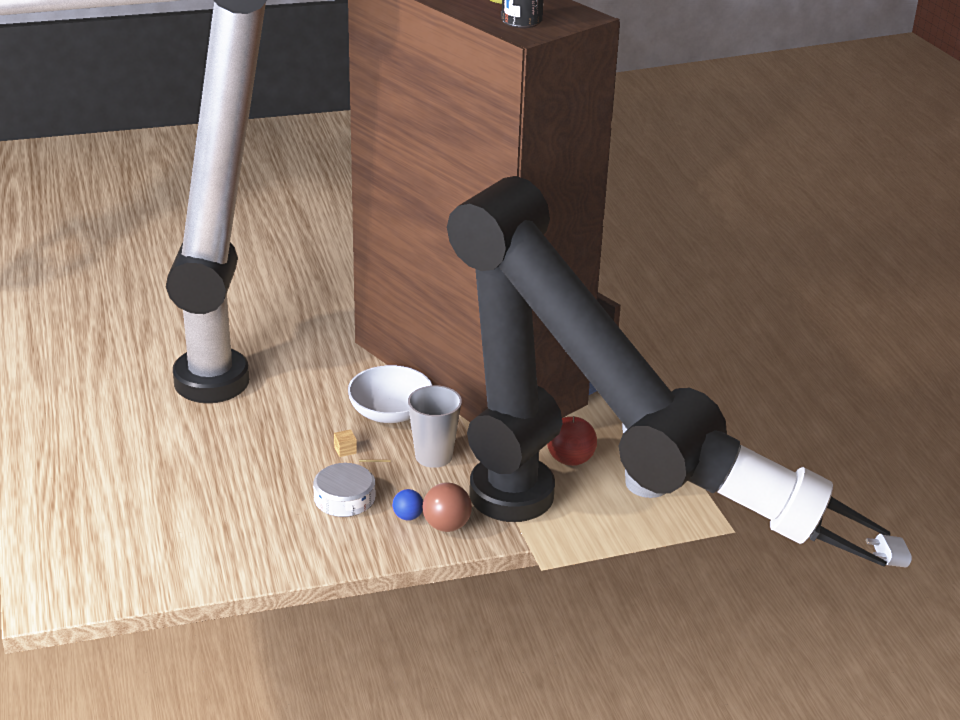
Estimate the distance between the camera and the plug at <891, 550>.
approximately 1.77 meters
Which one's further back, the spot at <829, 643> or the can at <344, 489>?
the spot at <829, 643>
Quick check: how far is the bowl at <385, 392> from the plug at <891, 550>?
approximately 0.86 meters
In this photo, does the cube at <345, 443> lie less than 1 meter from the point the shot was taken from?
no
